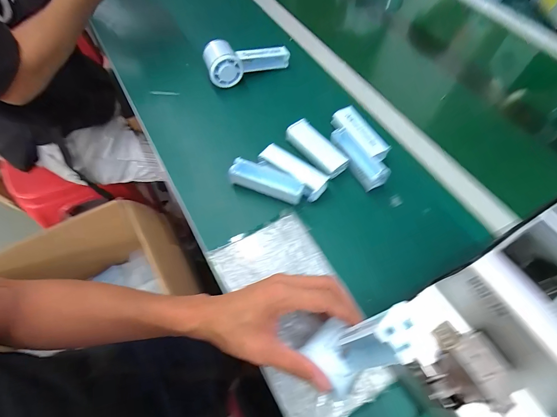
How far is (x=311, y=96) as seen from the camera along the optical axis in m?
0.53

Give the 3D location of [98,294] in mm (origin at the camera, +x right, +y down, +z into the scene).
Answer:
(-203, 97, 324)

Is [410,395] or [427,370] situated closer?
[427,370]

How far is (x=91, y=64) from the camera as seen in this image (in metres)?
0.62

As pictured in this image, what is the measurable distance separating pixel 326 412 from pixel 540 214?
10.42 inches

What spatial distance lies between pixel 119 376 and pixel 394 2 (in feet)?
3.35

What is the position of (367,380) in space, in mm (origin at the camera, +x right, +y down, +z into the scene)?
(94, 181, 302)

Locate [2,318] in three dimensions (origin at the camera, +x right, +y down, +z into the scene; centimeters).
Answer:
(-26.5, 10.6, 27.5)

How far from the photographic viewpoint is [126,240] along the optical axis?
85.5 cm

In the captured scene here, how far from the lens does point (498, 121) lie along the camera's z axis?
92.0cm

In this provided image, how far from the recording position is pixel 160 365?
0.46m

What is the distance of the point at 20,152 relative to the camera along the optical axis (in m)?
0.63

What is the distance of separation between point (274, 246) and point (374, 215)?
0.521 feet

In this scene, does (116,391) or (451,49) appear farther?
(451,49)

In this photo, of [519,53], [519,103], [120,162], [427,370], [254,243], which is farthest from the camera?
[519,103]

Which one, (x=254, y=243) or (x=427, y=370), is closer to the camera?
(x=427, y=370)

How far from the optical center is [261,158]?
0.42m

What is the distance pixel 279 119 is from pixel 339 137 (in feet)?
0.67

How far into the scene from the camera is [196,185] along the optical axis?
77.7cm

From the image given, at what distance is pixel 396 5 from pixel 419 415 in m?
0.93

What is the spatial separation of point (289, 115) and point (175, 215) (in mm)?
590

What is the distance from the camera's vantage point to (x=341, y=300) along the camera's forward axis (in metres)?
0.27

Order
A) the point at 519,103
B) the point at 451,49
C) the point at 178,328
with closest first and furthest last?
the point at 178,328
the point at 519,103
the point at 451,49
